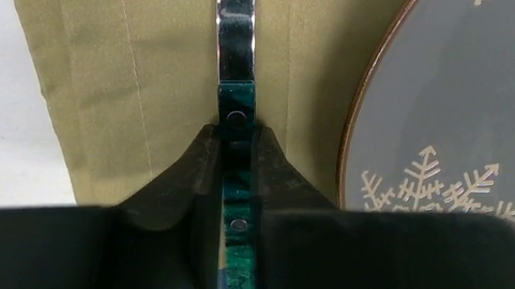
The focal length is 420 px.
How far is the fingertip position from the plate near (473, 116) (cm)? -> 8 centimetres
